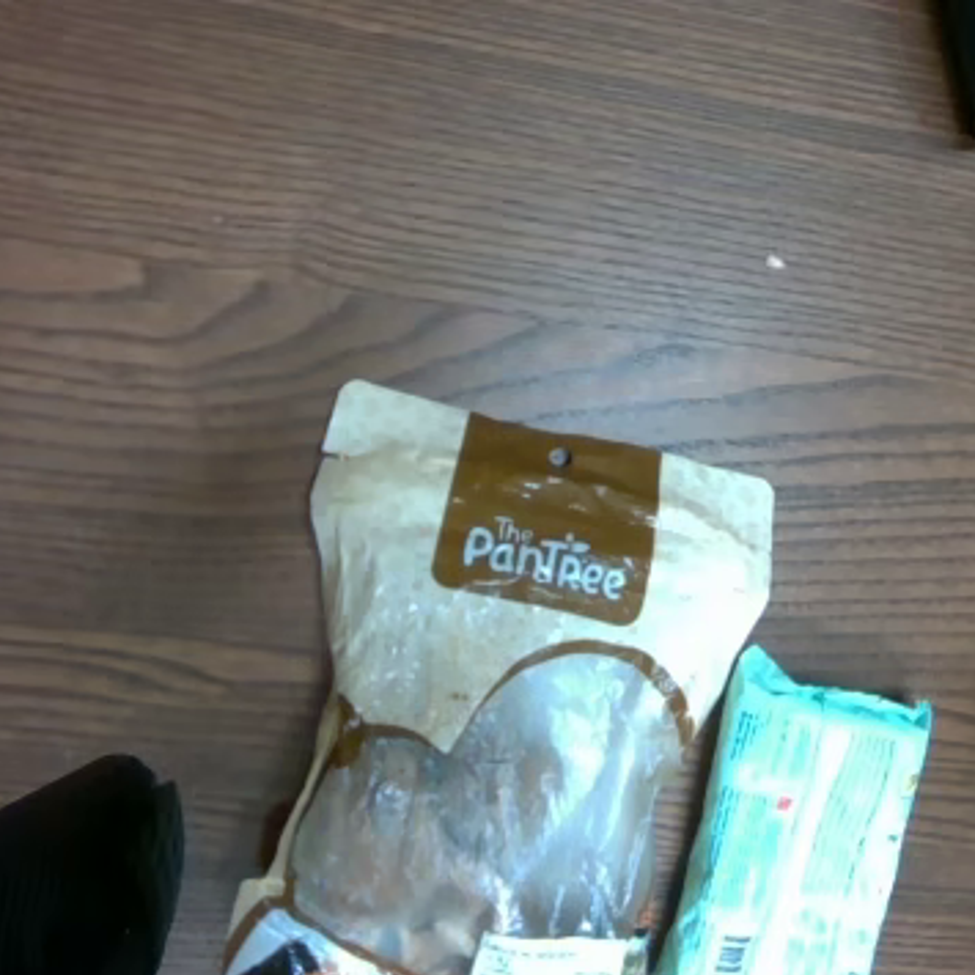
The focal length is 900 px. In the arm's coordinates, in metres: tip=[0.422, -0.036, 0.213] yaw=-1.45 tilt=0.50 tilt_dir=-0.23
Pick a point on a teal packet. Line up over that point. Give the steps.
Teal packet: pixel (795, 855)
Where the gripper would land: (483, 611)
Error right in the image ≈ 0.109 m
Error up in the image ≈ -0.087 m
Image right, in the arm's axes = (cos(yaw), sin(yaw)) = (cos(-1.45), sin(-1.45)) = (0.121, -0.993)
Image up, in the arm's axes = (-sin(yaw), cos(yaw)) = (0.993, 0.121)
Move = error right × image right + error up × image up = 0.109 × (0.121, -0.993) + (-0.087) × (0.993, 0.121) = (-0.073, -0.119) m
New position = tip + move = (0.422, -0.036) + (-0.073, -0.119) = (0.349, -0.155) m
Length of the move = √((-0.073)² + (-0.119)²) = 0.140 m
Lined up before moving (within 0.02 m)? 0.140 ≥ 0.02, so no
